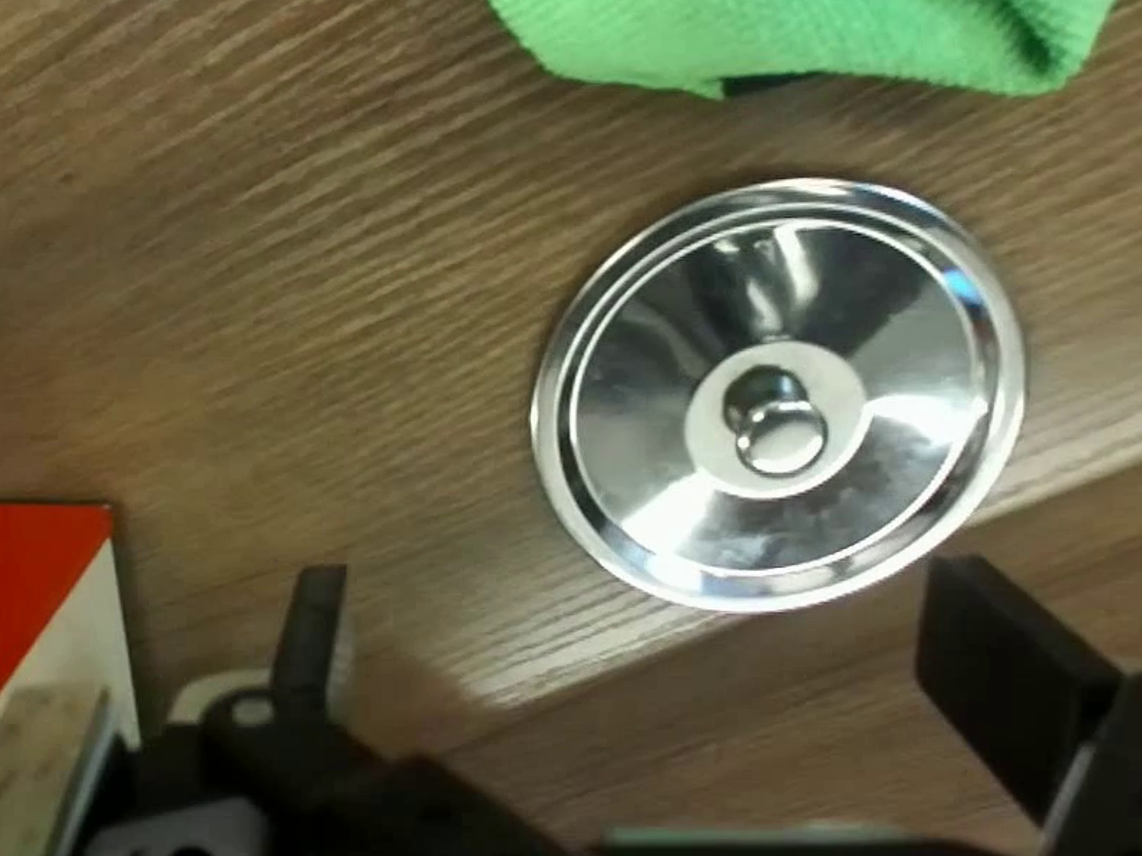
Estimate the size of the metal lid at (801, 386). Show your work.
True size ≈ 9.7 cm
Endpoints: (541, 474), (1014, 316)
Size in the image = √((1014 - 541)² + (474 - 316)²) = 499 px
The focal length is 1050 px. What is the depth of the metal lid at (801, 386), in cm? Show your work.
Distance from the camera = focal length × true size / size in the image = 1050 × 9.7 / 499 = 20.4 cm
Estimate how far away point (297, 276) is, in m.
0.211
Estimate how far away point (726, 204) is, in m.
0.196
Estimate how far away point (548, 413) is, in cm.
21.9
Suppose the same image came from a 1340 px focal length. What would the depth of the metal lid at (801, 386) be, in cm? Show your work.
Distance from the camera = focal length × true size / size in the image = 1340 × 9.7 / 499 = 26.0 cm
